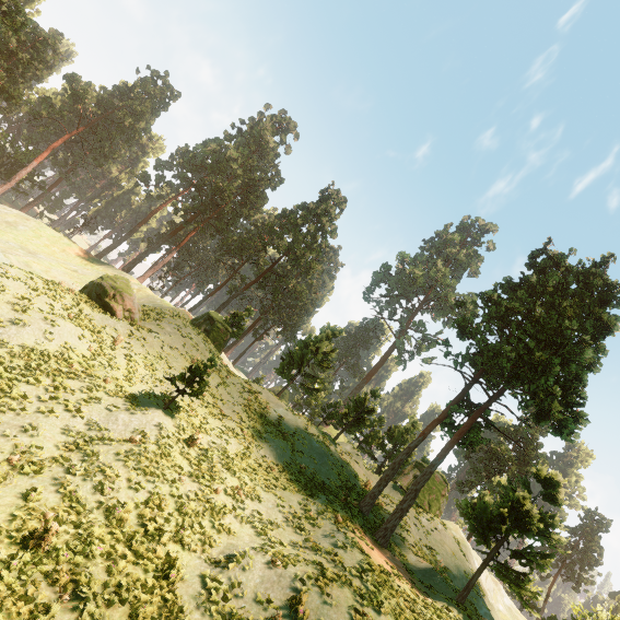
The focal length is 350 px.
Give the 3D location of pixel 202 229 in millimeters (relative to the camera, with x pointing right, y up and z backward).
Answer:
(-18050, 13509, -58867)

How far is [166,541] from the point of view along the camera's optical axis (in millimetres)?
10770

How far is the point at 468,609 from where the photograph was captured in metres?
16.8

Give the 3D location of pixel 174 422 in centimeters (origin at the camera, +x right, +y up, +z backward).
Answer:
(-683, -567, -1726)

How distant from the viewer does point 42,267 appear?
36637 millimetres

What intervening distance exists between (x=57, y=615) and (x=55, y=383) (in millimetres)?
10917

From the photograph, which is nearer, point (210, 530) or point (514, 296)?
point (210, 530)

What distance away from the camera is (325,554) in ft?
44.8

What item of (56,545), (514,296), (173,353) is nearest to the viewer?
(56,545)

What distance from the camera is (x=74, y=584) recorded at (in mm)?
8178

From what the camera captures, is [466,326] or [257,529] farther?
[466,326]

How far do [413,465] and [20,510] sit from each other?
3313 centimetres

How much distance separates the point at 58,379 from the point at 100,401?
2108 mm

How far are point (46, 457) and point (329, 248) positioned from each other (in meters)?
58.3

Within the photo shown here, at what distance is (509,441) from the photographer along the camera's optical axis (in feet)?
182

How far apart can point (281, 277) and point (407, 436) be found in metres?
28.9

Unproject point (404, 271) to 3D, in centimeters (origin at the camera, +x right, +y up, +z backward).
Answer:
(1861, 754, -7031)

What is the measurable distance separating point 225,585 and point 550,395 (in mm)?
22242

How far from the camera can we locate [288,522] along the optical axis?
1522 cm

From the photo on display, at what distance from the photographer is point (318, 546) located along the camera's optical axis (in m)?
13.9

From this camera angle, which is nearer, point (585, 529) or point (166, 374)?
point (166, 374)

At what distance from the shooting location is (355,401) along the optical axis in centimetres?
3217

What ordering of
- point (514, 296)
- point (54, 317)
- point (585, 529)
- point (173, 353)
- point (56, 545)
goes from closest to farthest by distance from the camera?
point (56, 545) < point (54, 317) < point (514, 296) < point (173, 353) < point (585, 529)
